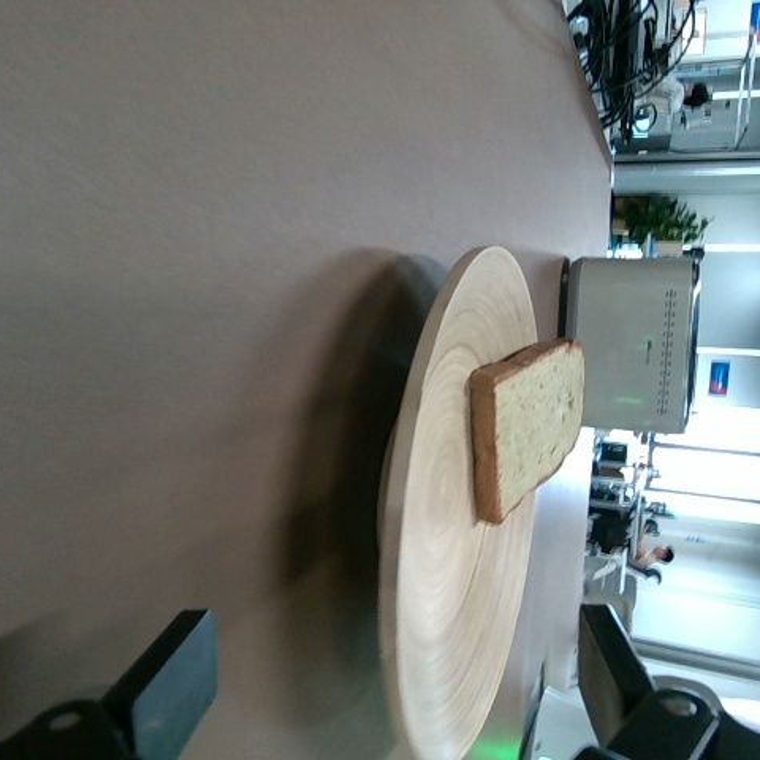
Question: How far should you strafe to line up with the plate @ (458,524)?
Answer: Right: 2.3 cm.

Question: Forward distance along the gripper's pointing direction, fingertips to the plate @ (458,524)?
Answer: 23.2 cm.

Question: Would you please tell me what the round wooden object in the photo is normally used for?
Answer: Holding or serving food

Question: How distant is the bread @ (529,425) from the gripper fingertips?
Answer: 28.8 cm.

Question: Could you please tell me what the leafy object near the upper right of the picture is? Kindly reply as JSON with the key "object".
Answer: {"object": "plant"}

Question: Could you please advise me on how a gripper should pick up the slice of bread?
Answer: Grip it gently by its crust edges so that the soft middle isn't squashed or torn.

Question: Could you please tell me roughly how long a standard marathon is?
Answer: About 42 kilometres

